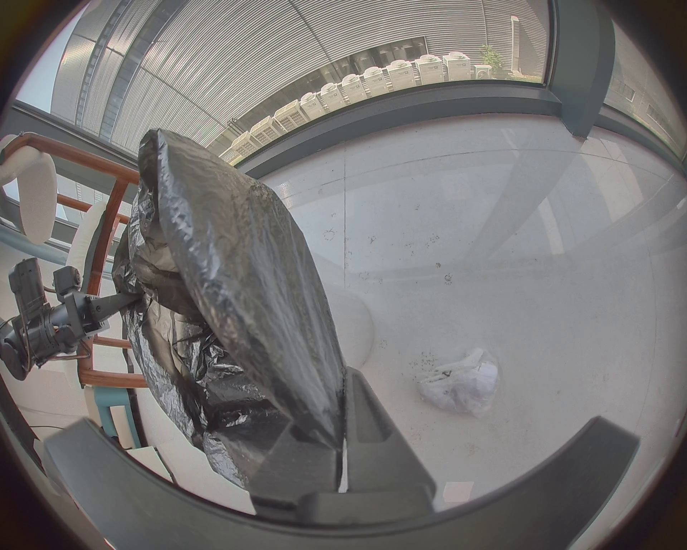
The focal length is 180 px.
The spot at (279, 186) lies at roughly 535 mm from the camera.
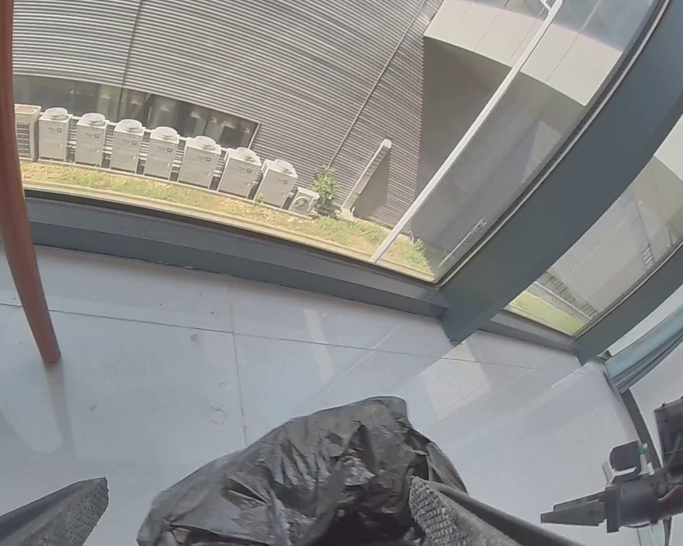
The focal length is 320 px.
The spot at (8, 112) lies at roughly 129 mm from the camera.
